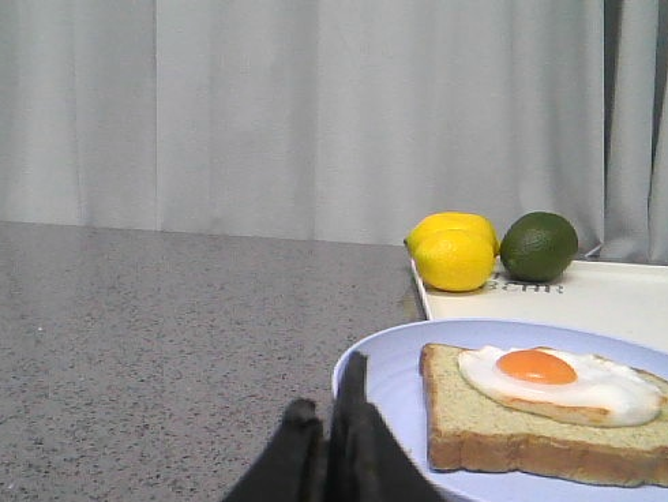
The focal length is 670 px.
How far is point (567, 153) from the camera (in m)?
0.761
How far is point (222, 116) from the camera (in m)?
0.750
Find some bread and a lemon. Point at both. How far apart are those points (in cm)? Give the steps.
Bread: at (476, 435), depth ≈ 30.7 cm
Lemon: at (454, 259), depth ≈ 58.2 cm
Offset across the image ≈ 10.3 cm
Depth offset = 58.2 - 30.7 = 27.5 cm
Distance = √(offset across the image² + depth offset²) = √(10.3² + 27.5²) = 29.4 cm
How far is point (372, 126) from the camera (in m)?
0.757
